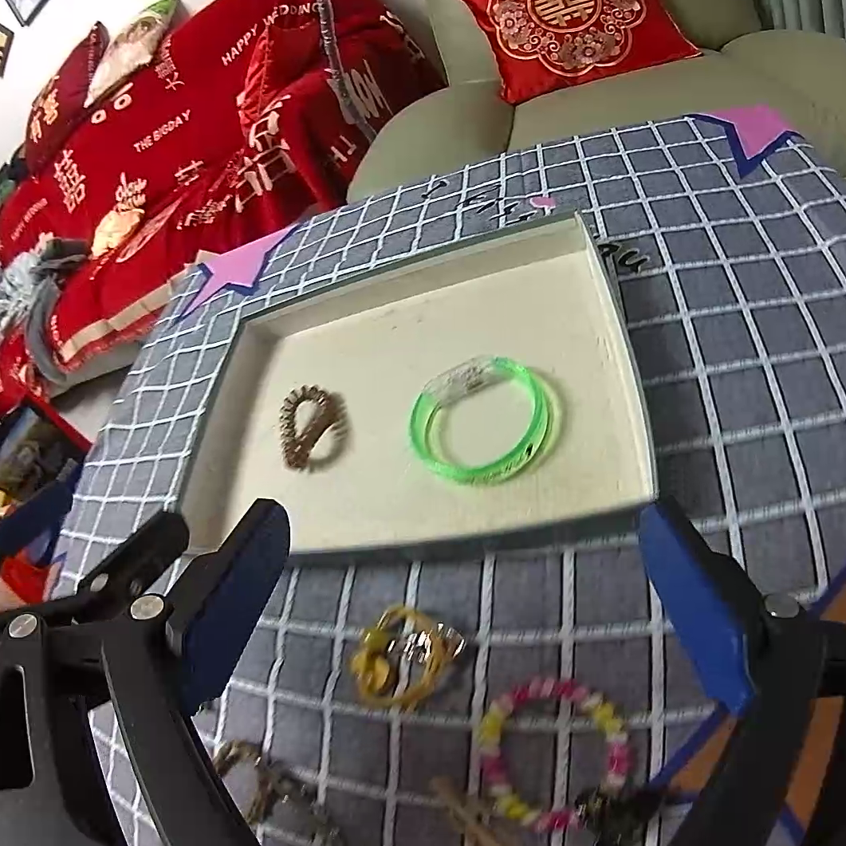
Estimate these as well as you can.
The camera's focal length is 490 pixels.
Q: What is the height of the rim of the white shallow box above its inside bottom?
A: 0.03m
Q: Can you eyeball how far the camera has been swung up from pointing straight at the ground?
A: 41 deg
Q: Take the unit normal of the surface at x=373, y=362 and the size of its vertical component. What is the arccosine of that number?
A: 1 deg
